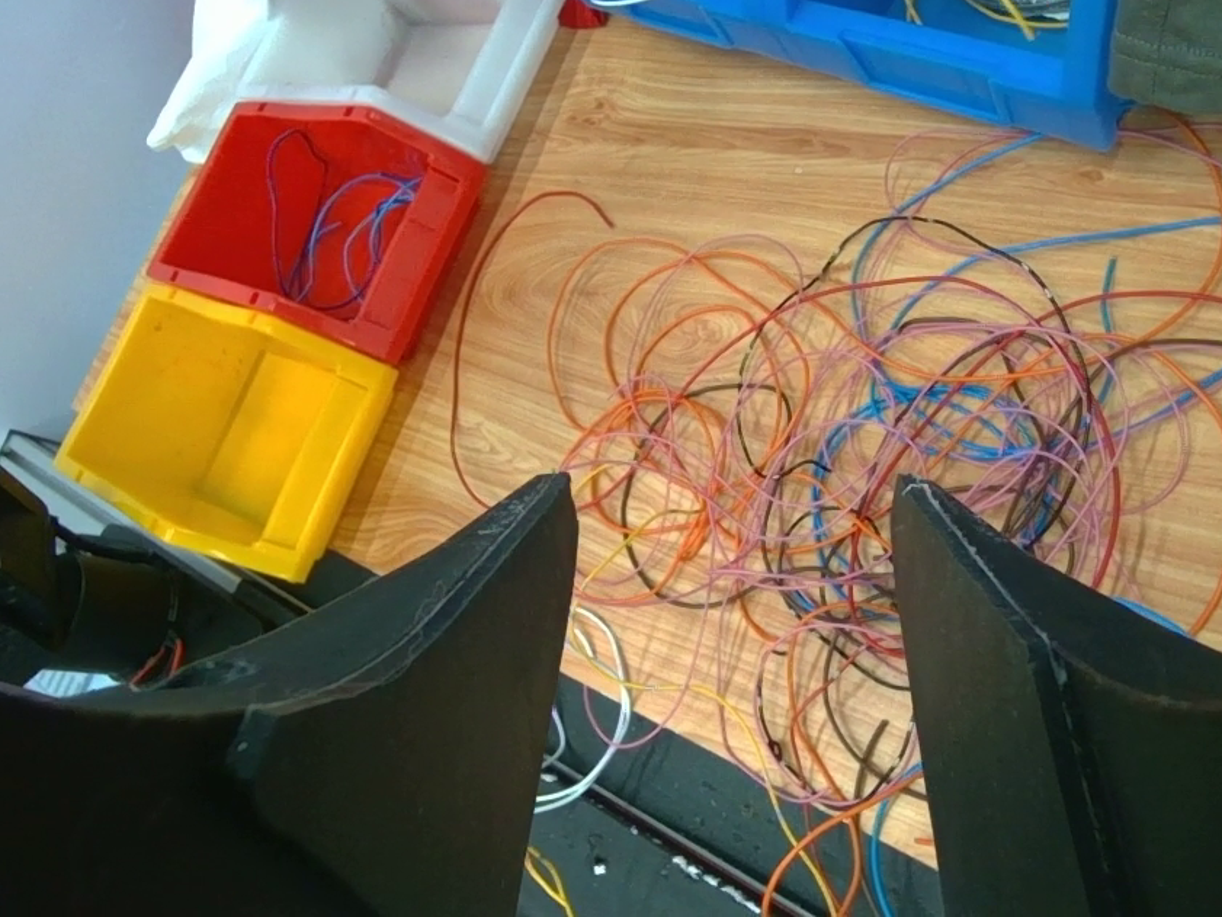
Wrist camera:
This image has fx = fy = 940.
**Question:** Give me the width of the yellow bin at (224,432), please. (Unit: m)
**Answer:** 0.120

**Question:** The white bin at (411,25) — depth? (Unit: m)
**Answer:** 0.639

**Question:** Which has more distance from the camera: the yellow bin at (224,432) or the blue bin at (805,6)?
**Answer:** yellow bin

